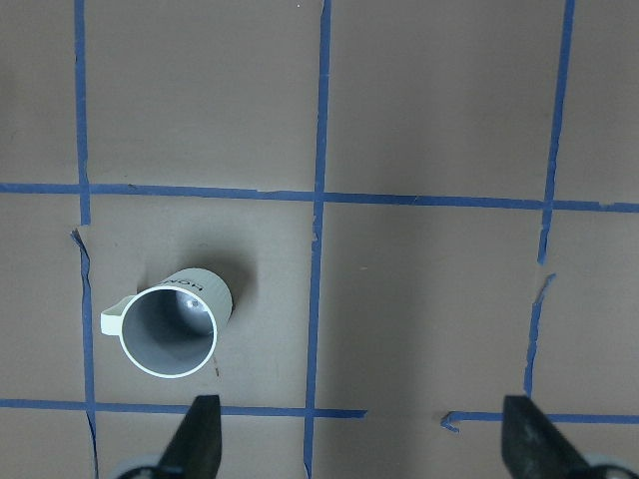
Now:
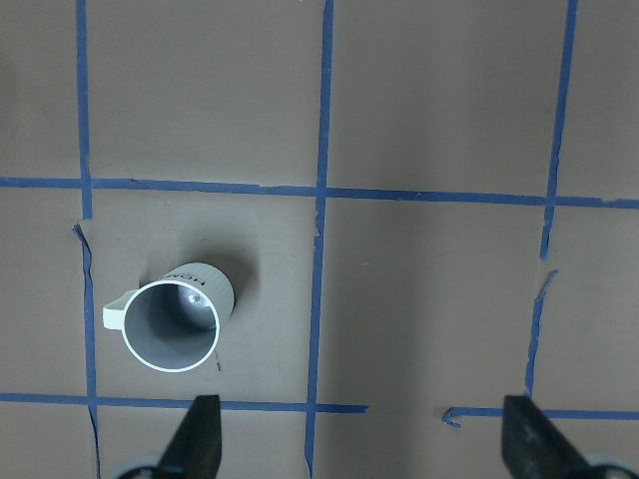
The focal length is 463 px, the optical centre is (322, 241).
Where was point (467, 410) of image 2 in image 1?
[466, 415]
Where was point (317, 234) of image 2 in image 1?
[314, 238]
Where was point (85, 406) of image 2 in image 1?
[83, 412]
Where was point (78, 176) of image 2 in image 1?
[76, 181]
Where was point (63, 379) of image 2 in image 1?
[61, 385]
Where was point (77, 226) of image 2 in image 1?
[75, 231]
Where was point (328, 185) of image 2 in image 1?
[326, 189]
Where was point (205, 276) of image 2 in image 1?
[203, 282]
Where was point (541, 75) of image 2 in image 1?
[538, 79]
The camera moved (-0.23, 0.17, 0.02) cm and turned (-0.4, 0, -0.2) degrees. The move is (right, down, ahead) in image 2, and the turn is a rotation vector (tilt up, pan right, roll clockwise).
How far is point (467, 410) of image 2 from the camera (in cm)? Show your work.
In image 1: (466, 415)
Lens distortion: small
With the camera's turn undone = (466, 415) rotated by (0.4, 0, 0.2) degrees = (465, 412)
Disparity in x = 465 - 467 = -2 px, too small to triangulate
Estimated depth ~ 52.1 cm
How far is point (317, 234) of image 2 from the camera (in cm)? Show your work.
In image 1: (314, 238)
Lens distortion: small
With the camera's turn undone = (314, 238) rotated by (0.4, 0, 0.2) degrees = (314, 235)
Disparity in x = 314 - 317 = -3 px, too small to triangulate
Estimated depth ~ 49.0 cm
